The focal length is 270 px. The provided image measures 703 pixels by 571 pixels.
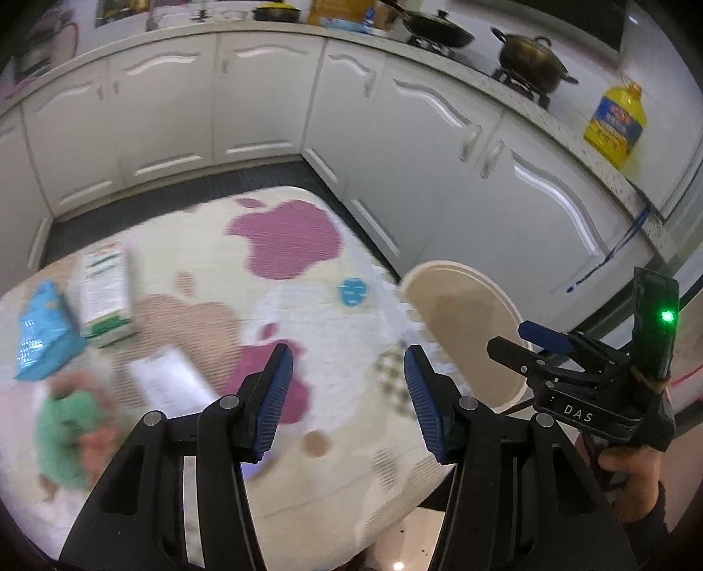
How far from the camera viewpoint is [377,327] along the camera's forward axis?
10.06 inches

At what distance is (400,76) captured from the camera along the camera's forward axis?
62.3cm

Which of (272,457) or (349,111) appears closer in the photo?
(272,457)

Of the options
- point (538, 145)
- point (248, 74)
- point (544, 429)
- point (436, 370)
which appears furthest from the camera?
point (248, 74)

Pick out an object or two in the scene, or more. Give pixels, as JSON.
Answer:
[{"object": "green-and-white carton", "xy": [107, 289]}, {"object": "yellow oil bottle", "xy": [615, 125]}, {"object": "crumpled green wrapper", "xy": [70, 431]}, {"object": "pot", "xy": [533, 59]}, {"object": "blue packet", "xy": [42, 338]}, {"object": "wok", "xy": [434, 31]}]

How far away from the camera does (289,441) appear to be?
0.18 metres

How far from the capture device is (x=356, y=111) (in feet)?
2.77

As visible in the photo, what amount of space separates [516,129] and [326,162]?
2.849ft

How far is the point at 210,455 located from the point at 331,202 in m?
1.17

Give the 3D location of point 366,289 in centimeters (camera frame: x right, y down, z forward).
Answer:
(1.9, 0.2, 28.0)

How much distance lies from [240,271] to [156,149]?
3.625ft

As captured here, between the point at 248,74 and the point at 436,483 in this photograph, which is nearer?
the point at 436,483

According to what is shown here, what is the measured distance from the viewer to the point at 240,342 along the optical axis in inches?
8.41

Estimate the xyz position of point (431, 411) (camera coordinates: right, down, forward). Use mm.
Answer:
(27, 40, 78)

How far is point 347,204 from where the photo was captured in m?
1.08

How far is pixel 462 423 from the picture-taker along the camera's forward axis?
0.07 metres

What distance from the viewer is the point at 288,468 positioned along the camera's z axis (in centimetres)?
16.4

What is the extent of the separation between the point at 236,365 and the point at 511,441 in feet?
0.65
